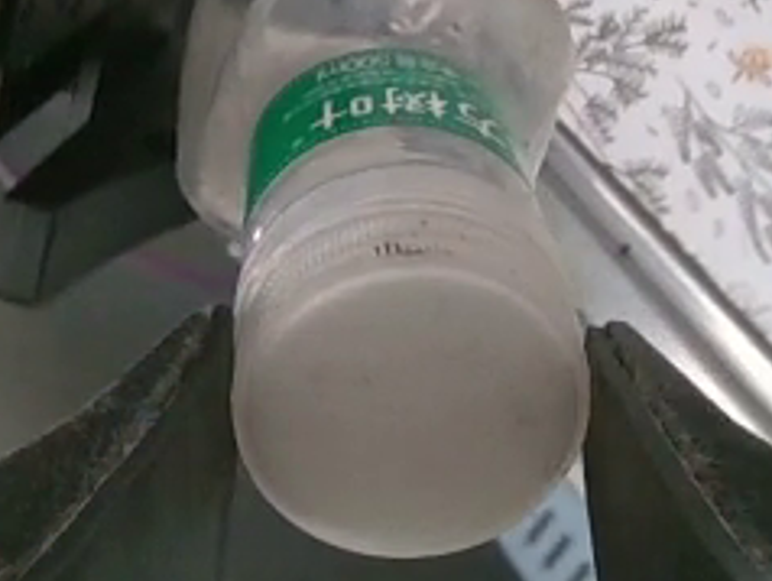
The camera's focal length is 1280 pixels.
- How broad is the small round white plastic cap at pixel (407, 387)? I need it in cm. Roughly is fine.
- 4 cm
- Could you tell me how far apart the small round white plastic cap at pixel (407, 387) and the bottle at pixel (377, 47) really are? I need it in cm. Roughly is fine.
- 7 cm
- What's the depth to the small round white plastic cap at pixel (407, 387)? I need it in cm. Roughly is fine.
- 13 cm
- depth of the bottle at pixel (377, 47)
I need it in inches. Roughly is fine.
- 8 in
